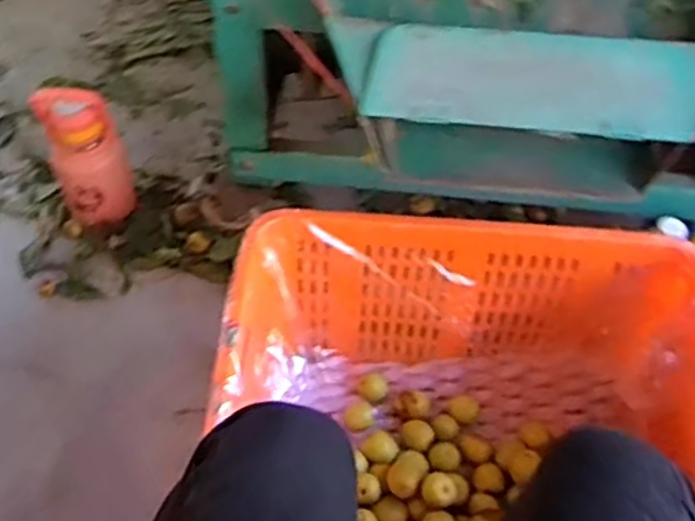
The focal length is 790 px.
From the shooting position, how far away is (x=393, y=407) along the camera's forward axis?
1019mm

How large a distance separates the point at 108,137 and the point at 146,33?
47.6 cm

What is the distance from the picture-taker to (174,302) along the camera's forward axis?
1138 mm

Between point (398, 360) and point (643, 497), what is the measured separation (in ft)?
1.811

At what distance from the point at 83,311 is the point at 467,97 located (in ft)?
2.197

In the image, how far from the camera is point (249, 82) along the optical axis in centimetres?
99.6

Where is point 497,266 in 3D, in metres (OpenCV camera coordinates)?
(0.179, 0.007, 0.954)

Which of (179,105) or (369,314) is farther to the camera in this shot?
(179,105)

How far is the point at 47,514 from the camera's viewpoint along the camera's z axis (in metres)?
0.979

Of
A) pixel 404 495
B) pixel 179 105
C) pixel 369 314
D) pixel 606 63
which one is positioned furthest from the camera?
pixel 179 105

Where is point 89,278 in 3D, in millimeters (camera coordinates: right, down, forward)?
(-385, 27, 1163)

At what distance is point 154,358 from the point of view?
1.102 metres

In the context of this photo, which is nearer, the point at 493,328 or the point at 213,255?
the point at 493,328

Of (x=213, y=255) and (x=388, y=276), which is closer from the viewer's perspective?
(x=388, y=276)

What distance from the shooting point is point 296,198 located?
1246mm

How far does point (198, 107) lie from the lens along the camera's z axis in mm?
1381

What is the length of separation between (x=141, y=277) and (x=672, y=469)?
795 mm

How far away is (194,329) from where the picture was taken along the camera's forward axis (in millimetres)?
1114

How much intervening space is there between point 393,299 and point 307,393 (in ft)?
0.546

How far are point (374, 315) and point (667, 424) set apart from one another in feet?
1.202

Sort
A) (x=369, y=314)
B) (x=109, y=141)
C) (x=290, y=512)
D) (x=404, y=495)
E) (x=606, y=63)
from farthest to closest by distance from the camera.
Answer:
1. (x=109, y=141)
2. (x=369, y=314)
3. (x=404, y=495)
4. (x=606, y=63)
5. (x=290, y=512)

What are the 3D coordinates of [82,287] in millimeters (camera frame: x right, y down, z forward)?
(-395, 40, 1164)

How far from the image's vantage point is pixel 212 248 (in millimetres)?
1204
